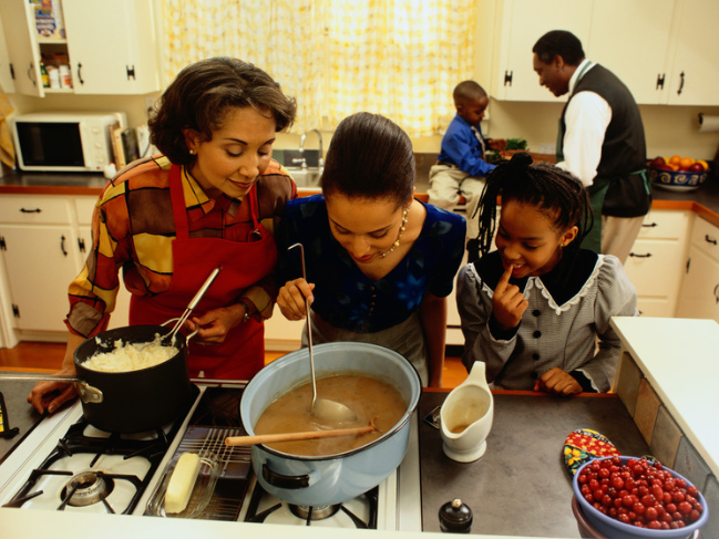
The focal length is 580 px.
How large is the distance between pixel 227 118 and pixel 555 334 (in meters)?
0.87

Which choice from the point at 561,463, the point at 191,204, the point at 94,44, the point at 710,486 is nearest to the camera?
the point at 710,486

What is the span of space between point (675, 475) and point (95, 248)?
113 centimetres

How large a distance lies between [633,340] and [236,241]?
85 centimetres

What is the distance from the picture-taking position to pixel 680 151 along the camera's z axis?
336cm

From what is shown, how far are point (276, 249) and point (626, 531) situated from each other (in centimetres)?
93

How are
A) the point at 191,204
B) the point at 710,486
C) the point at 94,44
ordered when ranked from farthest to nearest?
the point at 94,44, the point at 191,204, the point at 710,486

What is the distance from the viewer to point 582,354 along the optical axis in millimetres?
1366

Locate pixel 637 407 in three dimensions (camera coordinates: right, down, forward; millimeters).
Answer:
(519, 258, 1075)

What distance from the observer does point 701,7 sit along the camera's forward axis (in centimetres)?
285

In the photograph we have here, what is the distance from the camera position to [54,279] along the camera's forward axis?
307 cm

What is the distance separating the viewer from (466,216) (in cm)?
293

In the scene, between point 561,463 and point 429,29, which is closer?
point 561,463

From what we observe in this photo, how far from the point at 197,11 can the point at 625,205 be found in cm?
241

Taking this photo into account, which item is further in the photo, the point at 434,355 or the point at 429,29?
the point at 429,29

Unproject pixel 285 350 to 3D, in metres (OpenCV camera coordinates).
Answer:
(-0.41, 0.45, 3.21)

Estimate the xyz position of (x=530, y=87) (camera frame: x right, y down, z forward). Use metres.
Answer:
(0.90, -0.95, 3.03)

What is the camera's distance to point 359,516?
86 cm

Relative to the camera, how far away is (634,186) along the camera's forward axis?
2.66m

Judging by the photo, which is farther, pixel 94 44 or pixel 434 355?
pixel 94 44

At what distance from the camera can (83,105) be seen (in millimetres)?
3401

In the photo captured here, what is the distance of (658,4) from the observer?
2846 mm

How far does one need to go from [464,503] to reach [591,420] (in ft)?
1.16
